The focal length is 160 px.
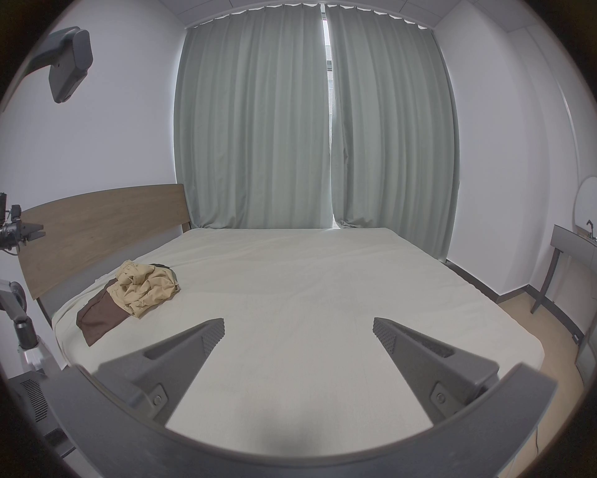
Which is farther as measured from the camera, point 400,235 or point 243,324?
point 400,235

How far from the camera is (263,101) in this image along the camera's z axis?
1122mm

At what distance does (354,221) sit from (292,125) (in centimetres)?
99.8

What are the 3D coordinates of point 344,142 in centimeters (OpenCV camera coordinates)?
(38.6, -81.3, 120.4)

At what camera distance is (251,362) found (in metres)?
0.31

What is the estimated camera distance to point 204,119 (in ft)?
3.83

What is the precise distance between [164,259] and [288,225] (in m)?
1.03

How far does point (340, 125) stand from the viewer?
1147 mm

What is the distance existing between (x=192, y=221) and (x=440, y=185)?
248.9 centimetres

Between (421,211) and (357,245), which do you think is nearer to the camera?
(357,245)

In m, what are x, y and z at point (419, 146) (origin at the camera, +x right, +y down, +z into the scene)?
(1.102, -0.842, 1.127)

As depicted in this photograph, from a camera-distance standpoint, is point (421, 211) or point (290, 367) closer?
point (290, 367)

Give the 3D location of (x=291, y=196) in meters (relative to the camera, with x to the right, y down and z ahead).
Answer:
(-0.061, -0.381, 1.410)

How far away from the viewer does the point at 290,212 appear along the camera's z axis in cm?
145.9

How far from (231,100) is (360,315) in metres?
1.81

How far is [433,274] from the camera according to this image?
0.62 metres

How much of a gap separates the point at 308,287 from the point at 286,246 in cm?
45.6

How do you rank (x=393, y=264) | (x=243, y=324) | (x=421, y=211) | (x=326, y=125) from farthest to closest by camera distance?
(x=421, y=211), (x=326, y=125), (x=393, y=264), (x=243, y=324)

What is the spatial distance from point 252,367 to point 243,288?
32.6cm

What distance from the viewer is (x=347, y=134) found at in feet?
3.87

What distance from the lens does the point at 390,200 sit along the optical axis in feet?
4.43

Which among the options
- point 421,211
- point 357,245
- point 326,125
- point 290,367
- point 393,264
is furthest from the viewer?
point 421,211

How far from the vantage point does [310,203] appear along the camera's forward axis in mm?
1427
